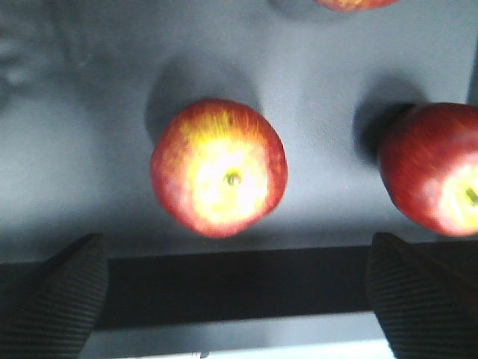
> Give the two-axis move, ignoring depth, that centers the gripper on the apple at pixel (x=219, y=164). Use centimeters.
Left 0.7 centimetres and up 1.3 centimetres.
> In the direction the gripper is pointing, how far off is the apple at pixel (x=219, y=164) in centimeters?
About 5.7 centimetres.
